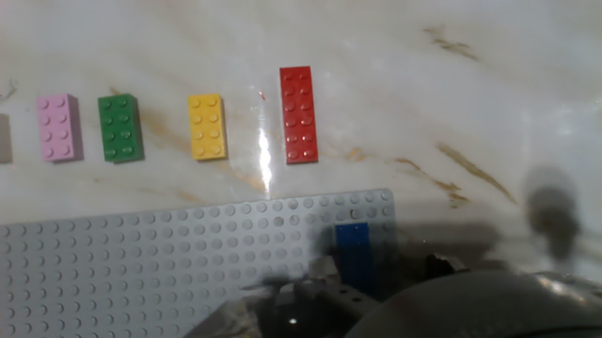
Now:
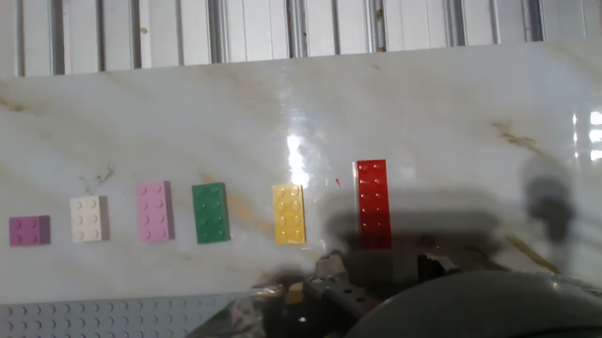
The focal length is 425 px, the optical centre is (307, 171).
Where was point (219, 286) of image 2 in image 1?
[132, 209]
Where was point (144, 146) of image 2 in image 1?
[48, 60]
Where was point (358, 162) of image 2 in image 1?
[282, 70]
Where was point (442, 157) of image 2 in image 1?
[371, 65]
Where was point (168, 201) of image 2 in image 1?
[73, 116]
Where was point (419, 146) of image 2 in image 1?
[347, 54]
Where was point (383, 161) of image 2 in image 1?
[307, 68]
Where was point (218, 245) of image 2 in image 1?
[130, 165]
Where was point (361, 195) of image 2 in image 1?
[285, 106]
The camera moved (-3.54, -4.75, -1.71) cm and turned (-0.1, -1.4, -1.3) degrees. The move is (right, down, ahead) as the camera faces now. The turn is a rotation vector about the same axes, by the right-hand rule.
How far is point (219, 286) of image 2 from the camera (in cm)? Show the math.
Match in image 1: (132, 209)
Lens distortion: small
Without the rotation = (132, 209) rotated by (0.1, 1.4, 1.3) degrees = (143, 204)
Disparity in y = 204 - 286 = -82 px
Pixels from centre = 204 - 171 = 33 px
Depth = (focal length · move down - pixels from centre · move ahead) / disparity = (425 · (-4.75) - 33 · (-1.71)) / (-82) = (-2018.75 - (-56.43)) / (-82) = -1962.32 / (-82) = 23.9 cm
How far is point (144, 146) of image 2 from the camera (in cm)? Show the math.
Match in image 1: (48, 60)
Lens distortion: small
Without the rotation = (48, 60) rotated by (0.1, 1.4, 1.3) degrees = (64, 55)
Disparity in y = 55 - 146 = -91 px
Pixels from centre = 55 - 171 = -116 px
Depth = (focal length · move down - pixels from centre · move ahead) / disparity = (425 · (-4.75) - (-116) · (-1.71)) / (-91) = (-2018.75 - 198.36) / (-91) = -2217.11 / (-91) = 24.4 cm
